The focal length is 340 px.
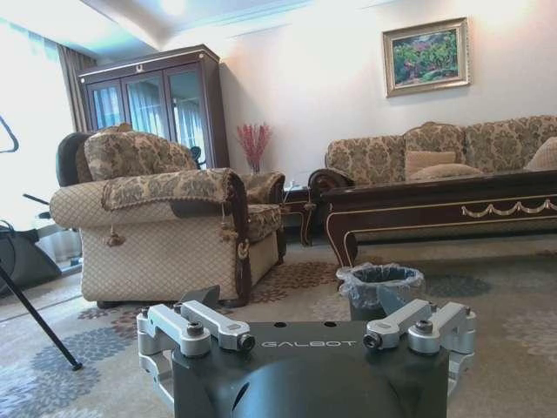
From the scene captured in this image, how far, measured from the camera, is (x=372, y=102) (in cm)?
358.3

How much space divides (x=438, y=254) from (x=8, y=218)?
357.6 cm

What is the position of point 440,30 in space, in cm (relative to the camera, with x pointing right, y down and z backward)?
(158.8, -181.5, -335.7)

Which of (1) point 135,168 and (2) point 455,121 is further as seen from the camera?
(2) point 455,121

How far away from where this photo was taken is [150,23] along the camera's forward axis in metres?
3.826

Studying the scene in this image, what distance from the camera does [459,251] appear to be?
2.308 metres

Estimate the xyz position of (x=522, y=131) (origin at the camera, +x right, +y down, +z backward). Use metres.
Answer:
(2.149, -0.726, -3.010)

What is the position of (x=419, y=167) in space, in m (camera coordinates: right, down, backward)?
(1.269, -0.422, -3.122)

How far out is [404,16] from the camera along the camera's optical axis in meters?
3.437

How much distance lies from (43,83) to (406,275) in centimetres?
413.7

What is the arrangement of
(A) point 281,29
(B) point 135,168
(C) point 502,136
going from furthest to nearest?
(A) point 281,29 → (C) point 502,136 → (B) point 135,168

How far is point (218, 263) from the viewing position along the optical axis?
163.3 centimetres

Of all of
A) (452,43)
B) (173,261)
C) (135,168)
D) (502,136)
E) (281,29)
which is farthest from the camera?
(281,29)

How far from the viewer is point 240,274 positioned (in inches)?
64.41

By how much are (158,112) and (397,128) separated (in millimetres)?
2553

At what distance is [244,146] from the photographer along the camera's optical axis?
372.7cm

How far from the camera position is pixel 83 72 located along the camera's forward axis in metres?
3.822

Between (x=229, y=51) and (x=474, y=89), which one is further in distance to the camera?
(x=229, y=51)

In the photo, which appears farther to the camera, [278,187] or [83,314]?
[278,187]

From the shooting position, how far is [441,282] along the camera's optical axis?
171.4 cm

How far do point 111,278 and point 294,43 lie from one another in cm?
309.6

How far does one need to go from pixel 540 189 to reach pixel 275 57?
3.064 meters

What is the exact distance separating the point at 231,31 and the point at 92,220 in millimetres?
3080
